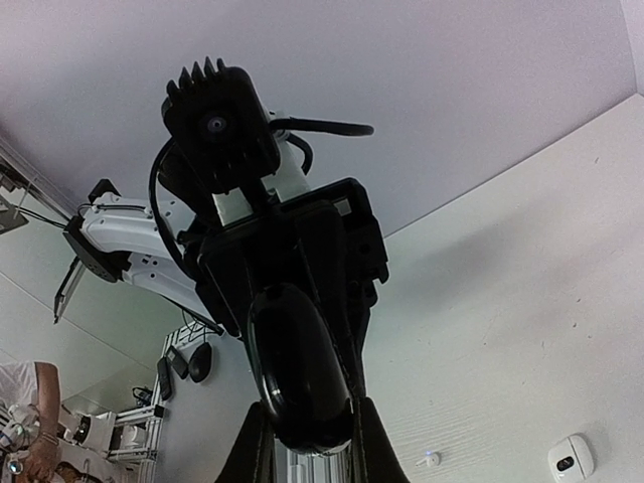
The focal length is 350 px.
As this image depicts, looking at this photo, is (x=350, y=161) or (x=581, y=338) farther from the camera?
(x=350, y=161)

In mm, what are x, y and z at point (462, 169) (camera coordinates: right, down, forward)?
(256, -126, 556)

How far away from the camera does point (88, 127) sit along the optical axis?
1.558ft

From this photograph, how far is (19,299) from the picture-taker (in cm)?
128.5

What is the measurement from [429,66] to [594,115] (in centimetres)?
35.8

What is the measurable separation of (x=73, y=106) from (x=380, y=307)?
0.619 metres

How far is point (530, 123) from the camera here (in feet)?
1.619

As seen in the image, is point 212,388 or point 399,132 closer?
point 399,132

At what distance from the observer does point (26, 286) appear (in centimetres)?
127.0

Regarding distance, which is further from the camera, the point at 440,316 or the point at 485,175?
the point at 485,175

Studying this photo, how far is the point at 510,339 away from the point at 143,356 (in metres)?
1.774

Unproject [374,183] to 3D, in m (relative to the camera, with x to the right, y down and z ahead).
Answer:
(0.101, -0.099, 0.575)

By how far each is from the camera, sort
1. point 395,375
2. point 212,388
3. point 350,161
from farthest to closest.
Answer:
1. point 212,388
2. point 350,161
3. point 395,375

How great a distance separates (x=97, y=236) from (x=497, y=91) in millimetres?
608

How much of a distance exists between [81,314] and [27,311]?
0.361 m

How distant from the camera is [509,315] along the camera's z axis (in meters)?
0.407

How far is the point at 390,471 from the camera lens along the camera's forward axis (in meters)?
0.060

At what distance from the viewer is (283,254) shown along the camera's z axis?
16.5 centimetres

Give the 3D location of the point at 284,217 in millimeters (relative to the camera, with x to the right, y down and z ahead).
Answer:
(-15, -12, 166)

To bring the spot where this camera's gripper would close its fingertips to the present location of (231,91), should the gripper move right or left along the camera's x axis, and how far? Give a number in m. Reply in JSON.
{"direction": "left", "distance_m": 0.030}

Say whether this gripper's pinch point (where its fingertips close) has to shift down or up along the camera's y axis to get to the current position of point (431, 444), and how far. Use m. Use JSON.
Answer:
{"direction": "down", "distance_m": 0.201}

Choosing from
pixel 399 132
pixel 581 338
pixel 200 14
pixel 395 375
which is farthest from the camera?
pixel 399 132

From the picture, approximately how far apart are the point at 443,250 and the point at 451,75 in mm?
280

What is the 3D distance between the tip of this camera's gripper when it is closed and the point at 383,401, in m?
0.409

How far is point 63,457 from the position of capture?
2.058 feet

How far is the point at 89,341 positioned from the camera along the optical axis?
1.522 metres

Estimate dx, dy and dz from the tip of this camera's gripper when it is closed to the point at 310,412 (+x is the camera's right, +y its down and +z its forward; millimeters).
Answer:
(0, -11, -17)
